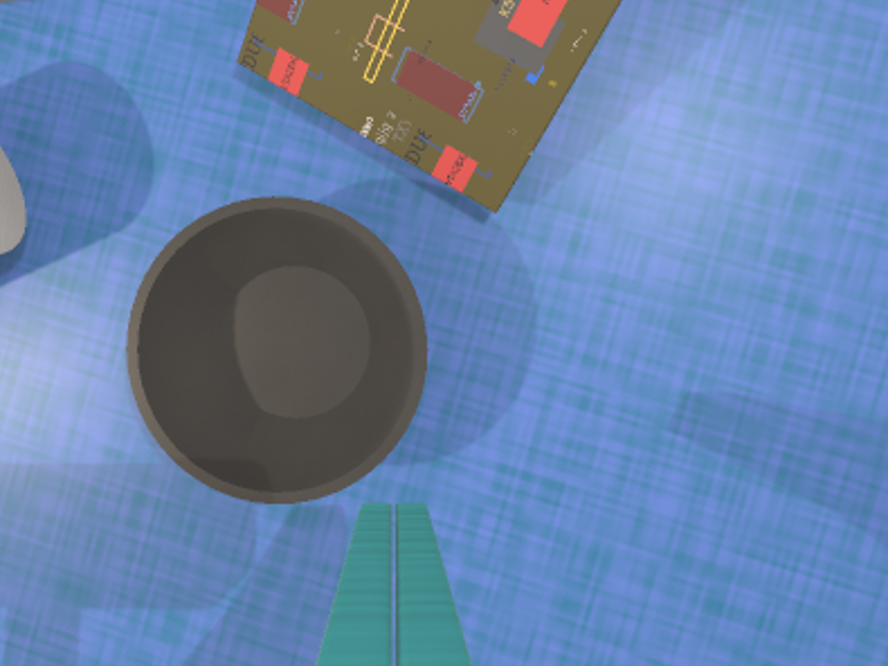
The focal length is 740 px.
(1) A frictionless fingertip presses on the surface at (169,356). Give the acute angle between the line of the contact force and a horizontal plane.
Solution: 33°
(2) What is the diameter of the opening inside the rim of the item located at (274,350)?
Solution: 8 centimetres
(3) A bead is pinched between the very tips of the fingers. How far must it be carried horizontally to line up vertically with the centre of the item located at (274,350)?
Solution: 5 centimetres
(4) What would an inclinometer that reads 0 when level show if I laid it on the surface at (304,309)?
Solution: 0°
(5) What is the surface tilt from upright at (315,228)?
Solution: 30°
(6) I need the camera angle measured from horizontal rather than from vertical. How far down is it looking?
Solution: 85°
